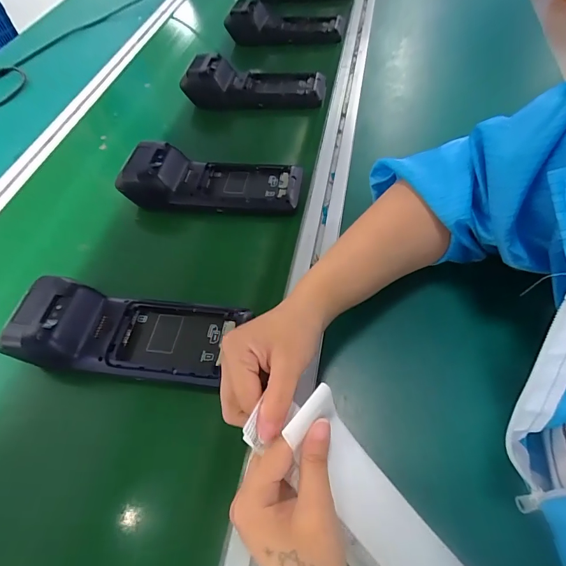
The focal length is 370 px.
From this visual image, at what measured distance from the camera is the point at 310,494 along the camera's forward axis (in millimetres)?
216

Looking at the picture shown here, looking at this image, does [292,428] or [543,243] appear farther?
[543,243]

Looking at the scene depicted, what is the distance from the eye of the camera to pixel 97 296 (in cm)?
36.6

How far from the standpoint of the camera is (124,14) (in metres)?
0.76

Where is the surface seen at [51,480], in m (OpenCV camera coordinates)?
(-0.421, 0.358, 0.671)

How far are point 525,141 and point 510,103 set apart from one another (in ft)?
4.18

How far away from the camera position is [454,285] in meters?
0.37

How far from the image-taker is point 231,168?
48.3cm

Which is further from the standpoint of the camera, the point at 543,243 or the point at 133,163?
the point at 133,163

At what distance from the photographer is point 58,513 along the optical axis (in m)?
0.65

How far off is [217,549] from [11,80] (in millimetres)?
918

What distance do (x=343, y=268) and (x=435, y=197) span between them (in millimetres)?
102

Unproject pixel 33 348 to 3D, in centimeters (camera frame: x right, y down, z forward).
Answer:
(-21.8, 5.7, 32.4)

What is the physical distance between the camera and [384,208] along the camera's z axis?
0.34 meters

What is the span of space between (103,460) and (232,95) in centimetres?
70.6

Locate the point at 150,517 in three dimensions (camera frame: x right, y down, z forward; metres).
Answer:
(-0.249, 0.442, 0.697)

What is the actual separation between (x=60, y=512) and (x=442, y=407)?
693 millimetres

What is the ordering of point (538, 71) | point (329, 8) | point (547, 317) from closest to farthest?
point (547, 317) → point (329, 8) → point (538, 71)

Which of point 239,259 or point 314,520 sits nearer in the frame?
point 314,520

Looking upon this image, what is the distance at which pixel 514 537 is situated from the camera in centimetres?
25.2

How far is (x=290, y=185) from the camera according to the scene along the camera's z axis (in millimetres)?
455

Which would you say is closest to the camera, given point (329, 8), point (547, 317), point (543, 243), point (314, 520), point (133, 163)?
point (314, 520)

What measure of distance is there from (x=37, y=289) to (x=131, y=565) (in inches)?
22.20
